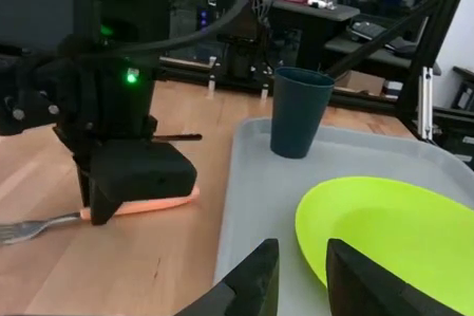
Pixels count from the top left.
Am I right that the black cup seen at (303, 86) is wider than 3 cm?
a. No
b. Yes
b. Yes
